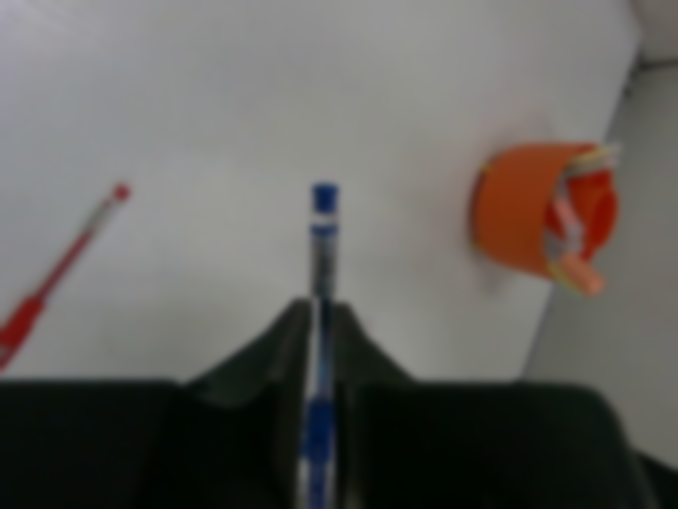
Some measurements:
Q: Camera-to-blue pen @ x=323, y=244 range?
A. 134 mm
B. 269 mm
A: A.
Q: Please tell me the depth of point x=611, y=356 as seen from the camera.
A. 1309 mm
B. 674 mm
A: B.
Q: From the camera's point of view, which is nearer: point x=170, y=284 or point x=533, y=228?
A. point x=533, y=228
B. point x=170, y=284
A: B.
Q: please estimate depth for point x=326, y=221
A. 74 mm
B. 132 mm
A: B.
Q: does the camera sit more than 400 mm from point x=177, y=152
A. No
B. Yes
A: A.
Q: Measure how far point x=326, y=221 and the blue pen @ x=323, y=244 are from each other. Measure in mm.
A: 8 mm
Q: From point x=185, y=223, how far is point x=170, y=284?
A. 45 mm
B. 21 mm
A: A.
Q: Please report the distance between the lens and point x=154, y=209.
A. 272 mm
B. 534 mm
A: A.
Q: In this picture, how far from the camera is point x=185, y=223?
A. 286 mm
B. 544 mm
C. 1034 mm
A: A.
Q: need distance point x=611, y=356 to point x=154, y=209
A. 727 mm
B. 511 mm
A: A.
